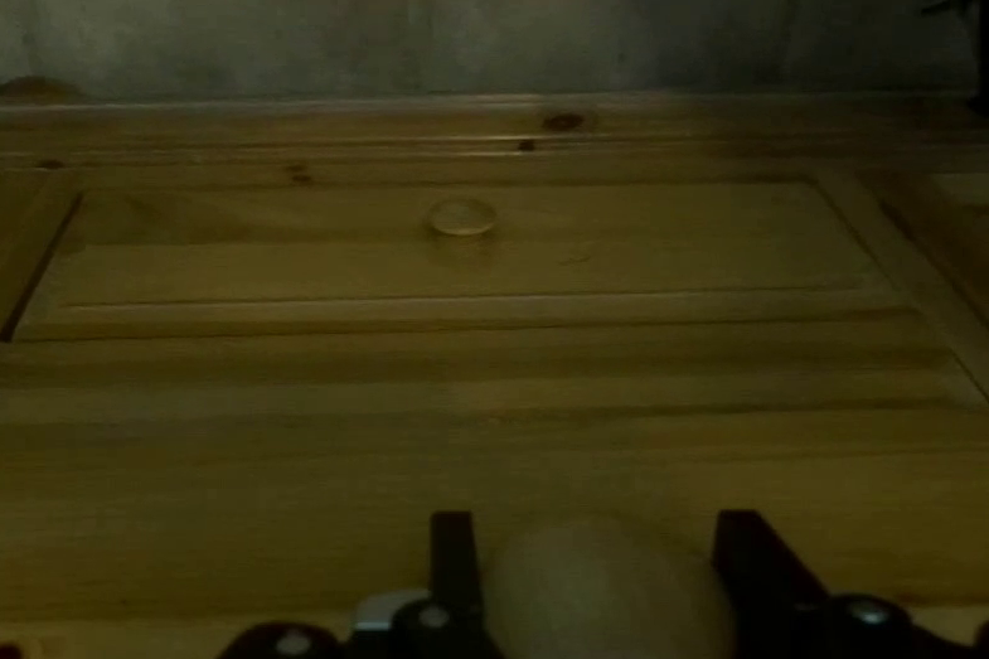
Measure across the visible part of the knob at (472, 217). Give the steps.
Physical size ≈ 4.5 cm
Opposite edges: (427, 217), (497, 217)
Size in pixels = 497 - 427 = 70 px
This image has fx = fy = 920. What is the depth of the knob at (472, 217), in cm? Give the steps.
Depth = focal length × physical size / size in pixels = 920 × 4.5 / 70 = 59.1 cm
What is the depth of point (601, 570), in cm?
16.7
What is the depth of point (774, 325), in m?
0.525
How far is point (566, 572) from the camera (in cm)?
16.8
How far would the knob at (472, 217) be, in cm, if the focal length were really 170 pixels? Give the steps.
Depth = focal length × physical size / size in pixels = 170 × 4.5 / 70 = 10.9 cm
